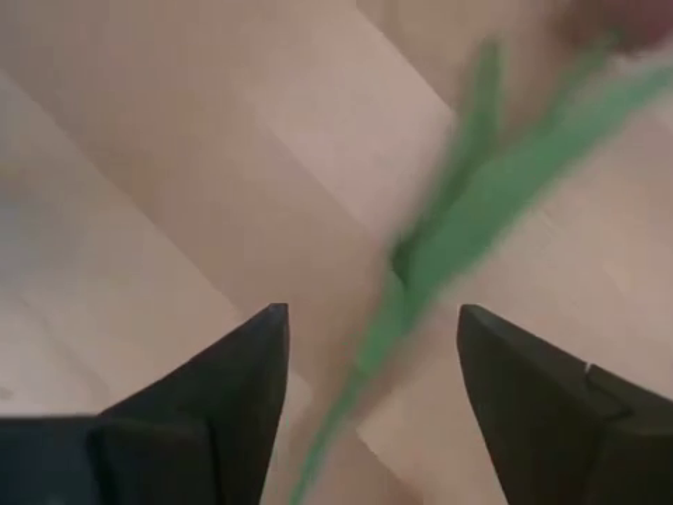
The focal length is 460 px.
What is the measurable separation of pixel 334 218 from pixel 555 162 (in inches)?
2.77

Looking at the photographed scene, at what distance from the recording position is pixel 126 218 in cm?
13.8

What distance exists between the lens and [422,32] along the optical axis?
13.8cm

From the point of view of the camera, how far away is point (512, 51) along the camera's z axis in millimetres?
139

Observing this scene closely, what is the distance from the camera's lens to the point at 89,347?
140 mm

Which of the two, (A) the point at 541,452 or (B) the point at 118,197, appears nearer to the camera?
(A) the point at 541,452

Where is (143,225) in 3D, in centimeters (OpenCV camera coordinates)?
(-5.9, -0.8, 13.8)

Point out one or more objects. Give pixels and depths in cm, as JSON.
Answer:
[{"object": "green stem", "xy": [446, 254], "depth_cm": 14.0}]

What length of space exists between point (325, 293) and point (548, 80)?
9.5cm

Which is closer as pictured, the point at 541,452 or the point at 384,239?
the point at 541,452

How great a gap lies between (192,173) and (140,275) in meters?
0.035

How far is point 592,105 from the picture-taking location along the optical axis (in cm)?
14.0

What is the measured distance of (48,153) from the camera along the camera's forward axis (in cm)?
13.6

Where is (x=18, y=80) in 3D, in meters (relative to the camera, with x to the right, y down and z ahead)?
(-0.096, -0.052, 0.135)

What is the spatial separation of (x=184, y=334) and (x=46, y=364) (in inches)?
1.73

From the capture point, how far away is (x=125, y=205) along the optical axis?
13.8 centimetres

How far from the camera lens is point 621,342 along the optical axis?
0.472 feet

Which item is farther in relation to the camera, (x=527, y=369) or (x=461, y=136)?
(x=461, y=136)
